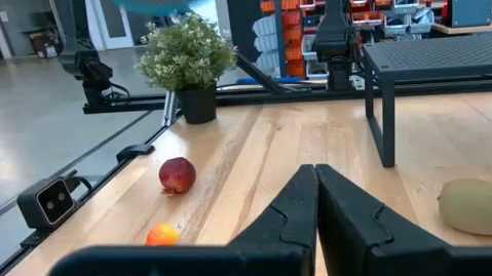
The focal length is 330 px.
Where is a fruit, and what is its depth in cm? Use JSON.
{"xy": [481, 209], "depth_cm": 30.8}
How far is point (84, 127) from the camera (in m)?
3.28
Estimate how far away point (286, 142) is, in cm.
56.5
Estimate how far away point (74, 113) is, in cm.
374.3
